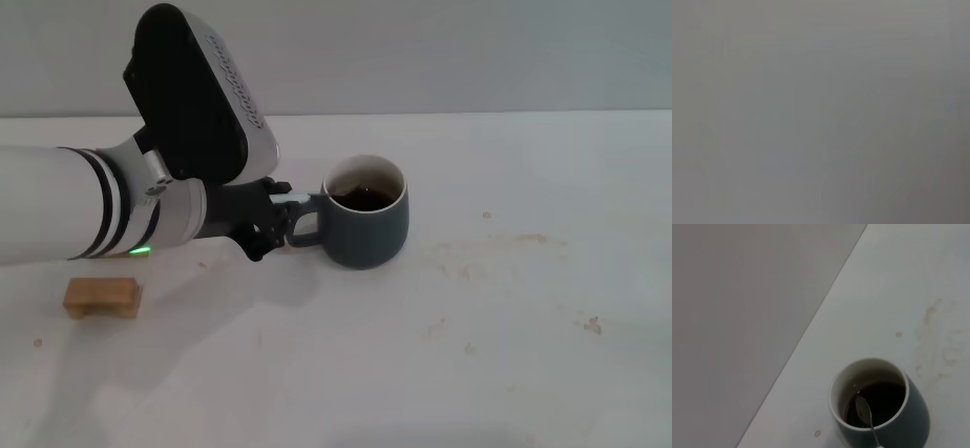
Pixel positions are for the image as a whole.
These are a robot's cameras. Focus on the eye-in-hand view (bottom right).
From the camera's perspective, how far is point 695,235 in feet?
1.059

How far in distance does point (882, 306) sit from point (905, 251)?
0.457 feet

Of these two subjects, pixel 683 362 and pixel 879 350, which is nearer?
pixel 683 362

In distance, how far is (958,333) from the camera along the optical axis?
1.208 feet

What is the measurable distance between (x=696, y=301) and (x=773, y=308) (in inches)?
5.05

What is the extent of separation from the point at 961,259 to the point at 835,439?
1.102ft

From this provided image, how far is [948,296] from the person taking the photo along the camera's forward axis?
0.415 meters

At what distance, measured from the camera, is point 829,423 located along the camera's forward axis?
0.375 metres

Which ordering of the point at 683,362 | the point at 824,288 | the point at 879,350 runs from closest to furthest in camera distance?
the point at 683,362, the point at 879,350, the point at 824,288

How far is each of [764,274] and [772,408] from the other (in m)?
0.200

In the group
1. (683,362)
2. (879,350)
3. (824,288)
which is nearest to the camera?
(683,362)

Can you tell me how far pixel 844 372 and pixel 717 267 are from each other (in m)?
0.202

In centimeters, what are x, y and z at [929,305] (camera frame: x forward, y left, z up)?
(41.9, -16.4, 4.6)

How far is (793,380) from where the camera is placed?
1.472ft

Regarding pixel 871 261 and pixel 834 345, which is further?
pixel 871 261

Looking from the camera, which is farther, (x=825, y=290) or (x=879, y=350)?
(x=825, y=290)

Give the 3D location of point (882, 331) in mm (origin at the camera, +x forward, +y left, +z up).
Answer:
(429, -97, 9)

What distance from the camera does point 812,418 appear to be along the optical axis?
39.1cm

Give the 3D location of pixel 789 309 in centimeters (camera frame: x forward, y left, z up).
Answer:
(47.2, 4.7, 4.5)

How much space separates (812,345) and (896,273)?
196 mm

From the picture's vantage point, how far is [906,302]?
0.444m

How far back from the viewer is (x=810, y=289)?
510 millimetres

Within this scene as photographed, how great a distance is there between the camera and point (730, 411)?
396 mm
